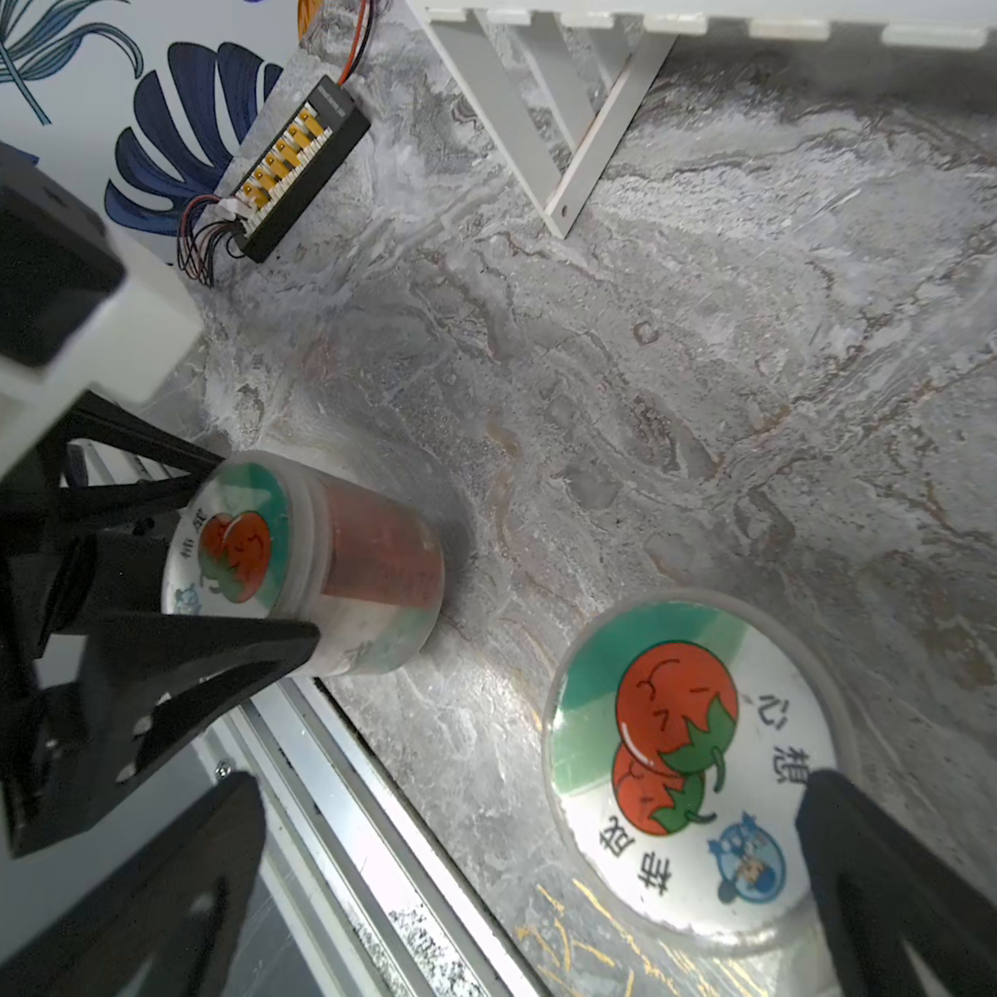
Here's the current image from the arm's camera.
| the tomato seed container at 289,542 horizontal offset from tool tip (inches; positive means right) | -4 |
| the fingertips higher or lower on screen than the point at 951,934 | higher |
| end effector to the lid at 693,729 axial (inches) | 2 |
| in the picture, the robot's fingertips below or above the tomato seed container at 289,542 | below |
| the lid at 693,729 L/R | right |
